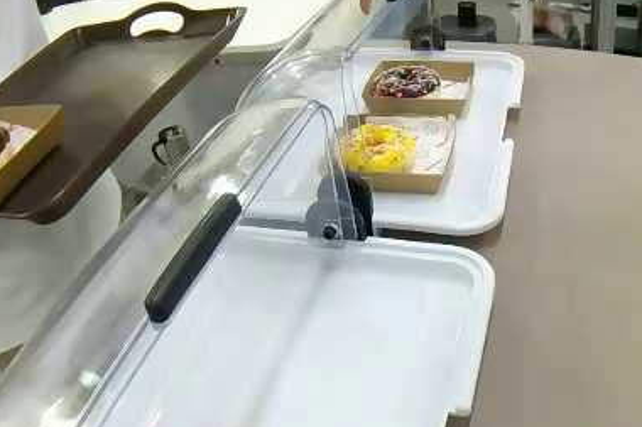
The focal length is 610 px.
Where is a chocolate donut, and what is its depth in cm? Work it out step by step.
Pixel: (408, 80)
Edges: (375, 81), (440, 81)
Size in the image = 440 - 375 = 65 px
Physical size ≈ 8.8 cm
Depth = focal length · physical size / size in the image = 610 · 8.8 / 65 = 82.6 cm
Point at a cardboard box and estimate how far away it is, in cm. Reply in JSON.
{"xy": [457, 75], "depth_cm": 85.4}
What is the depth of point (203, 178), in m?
0.38
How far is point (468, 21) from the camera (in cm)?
234.3
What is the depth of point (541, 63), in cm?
90.8
